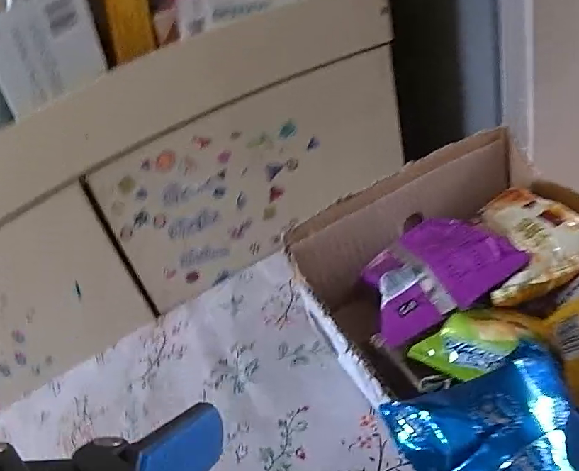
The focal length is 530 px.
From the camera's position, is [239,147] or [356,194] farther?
[239,147]

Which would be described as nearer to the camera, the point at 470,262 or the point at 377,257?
the point at 470,262

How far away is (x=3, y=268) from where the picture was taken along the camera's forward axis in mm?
363

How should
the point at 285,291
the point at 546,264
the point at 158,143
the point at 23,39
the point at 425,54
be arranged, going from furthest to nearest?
the point at 425,54 > the point at 285,291 > the point at 158,143 > the point at 23,39 > the point at 546,264

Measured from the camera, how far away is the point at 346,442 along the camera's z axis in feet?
1.00

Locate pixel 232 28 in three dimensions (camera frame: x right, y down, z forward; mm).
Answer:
(-46, -150, 363)

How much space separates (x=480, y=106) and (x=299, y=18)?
0.675ft

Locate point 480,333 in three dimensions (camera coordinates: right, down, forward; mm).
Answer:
(97, 50, 255)

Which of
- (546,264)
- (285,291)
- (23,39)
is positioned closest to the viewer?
(546,264)

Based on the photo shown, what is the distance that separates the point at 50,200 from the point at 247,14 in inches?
7.69

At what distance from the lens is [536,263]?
0.27 meters

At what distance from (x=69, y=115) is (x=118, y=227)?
0.10m

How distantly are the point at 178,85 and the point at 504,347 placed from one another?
278 millimetres

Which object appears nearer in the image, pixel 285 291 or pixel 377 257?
pixel 377 257

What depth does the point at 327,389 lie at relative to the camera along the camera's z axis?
34.0cm

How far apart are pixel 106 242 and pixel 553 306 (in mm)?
321

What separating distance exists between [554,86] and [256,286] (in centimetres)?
30.1

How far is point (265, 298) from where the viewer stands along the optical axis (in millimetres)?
432

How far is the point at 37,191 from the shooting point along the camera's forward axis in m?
0.35

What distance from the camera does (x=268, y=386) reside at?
357 millimetres

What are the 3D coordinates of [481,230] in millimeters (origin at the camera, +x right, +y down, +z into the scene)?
(114, -4, 301)

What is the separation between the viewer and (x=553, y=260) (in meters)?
0.27

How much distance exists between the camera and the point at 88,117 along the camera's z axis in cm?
34.6
